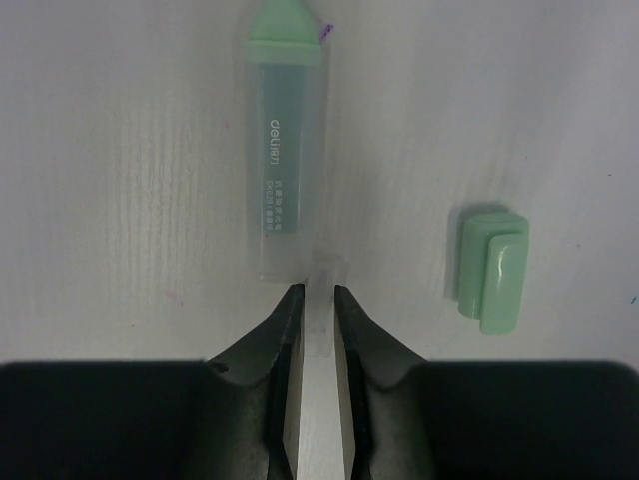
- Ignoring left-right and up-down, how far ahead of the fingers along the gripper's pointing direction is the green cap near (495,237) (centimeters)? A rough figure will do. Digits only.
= 1
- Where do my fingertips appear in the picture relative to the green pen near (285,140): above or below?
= below
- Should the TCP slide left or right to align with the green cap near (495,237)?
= right
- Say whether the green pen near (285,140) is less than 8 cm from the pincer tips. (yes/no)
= yes
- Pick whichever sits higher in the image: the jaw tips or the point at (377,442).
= the jaw tips
